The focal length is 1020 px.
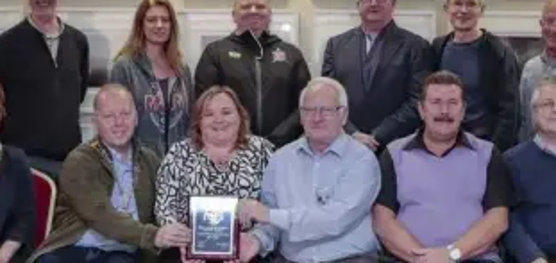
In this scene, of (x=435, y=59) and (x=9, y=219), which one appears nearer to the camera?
(x=9, y=219)

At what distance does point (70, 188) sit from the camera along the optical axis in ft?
13.7

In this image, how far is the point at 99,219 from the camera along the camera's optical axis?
13.5ft

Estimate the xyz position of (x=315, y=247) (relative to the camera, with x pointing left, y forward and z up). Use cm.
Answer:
(-15, 409, -47)

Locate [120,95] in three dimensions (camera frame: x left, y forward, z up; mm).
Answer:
(640, 4171, 145)

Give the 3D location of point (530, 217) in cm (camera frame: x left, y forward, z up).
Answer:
(-102, 412, -35)

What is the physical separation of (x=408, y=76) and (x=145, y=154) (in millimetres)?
1349

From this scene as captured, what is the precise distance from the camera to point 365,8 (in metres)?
4.84

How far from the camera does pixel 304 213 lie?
159 inches

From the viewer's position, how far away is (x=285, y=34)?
5585 millimetres

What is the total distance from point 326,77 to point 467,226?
3.12 ft

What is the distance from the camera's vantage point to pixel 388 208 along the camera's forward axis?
410 cm

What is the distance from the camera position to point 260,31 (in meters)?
4.90

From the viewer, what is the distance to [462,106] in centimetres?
411

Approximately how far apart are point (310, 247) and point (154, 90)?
113 centimetres

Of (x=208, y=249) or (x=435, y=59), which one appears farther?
(x=435, y=59)

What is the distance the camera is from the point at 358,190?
4.05 metres

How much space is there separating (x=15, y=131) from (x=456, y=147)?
2.01 m

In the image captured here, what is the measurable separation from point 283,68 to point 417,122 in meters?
0.68

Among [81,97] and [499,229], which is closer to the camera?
[499,229]

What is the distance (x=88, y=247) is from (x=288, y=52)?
4.50ft
